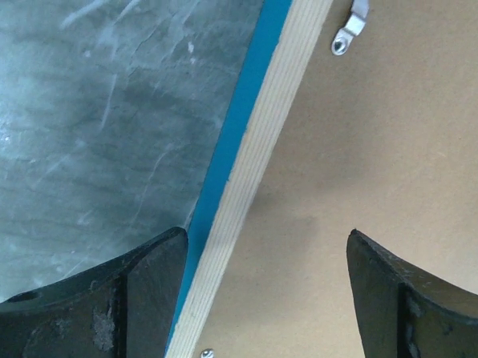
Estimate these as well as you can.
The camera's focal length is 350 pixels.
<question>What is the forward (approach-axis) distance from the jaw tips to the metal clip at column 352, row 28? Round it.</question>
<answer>approximately 0.05 metres</answer>
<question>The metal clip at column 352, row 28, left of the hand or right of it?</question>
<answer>right</answer>
